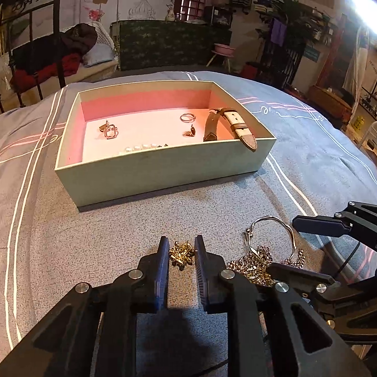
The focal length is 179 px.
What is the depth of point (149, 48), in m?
1.719
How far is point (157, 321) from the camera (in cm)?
9.3
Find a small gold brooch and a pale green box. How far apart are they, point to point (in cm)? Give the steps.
Small gold brooch: pixel (181, 254), depth ≈ 12.4 cm
Pale green box: pixel (153, 165), depth ≈ 13.3 cm
Offset across the image ≈ 6.9 cm
Depth offset = 13.3 - 12.4 = 0.9 cm
Total distance = sqrt(offset across the image^2 + depth offset^2) = sqrt(6.9^2 + 0.9^2) = 7.0 cm
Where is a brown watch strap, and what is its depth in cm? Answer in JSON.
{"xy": [235, 123], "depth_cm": 14.4}
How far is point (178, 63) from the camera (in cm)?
210.2
